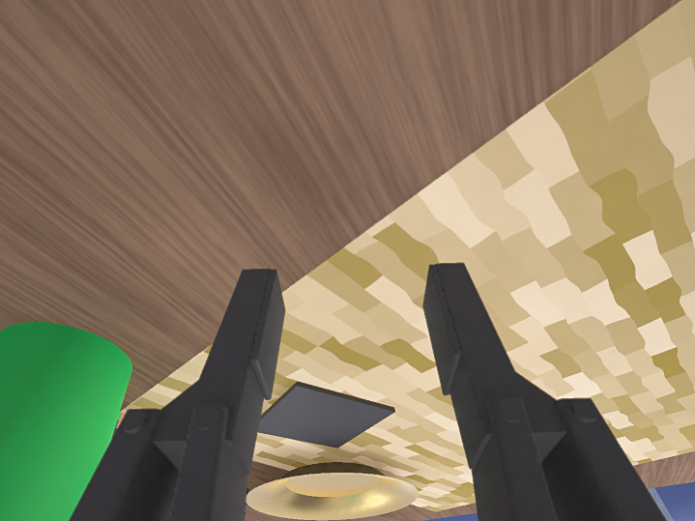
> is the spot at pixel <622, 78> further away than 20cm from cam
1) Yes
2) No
2) No
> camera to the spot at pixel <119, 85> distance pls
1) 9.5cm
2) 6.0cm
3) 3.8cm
1) 9.5cm
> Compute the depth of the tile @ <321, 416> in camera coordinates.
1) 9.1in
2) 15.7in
1) 9.1in
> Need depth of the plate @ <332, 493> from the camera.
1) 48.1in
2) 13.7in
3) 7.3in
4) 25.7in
2) 13.7in
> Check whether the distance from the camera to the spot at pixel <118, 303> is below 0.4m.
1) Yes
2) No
1) Yes
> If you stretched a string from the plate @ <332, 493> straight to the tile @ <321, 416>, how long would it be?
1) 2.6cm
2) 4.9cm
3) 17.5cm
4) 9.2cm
3) 17.5cm
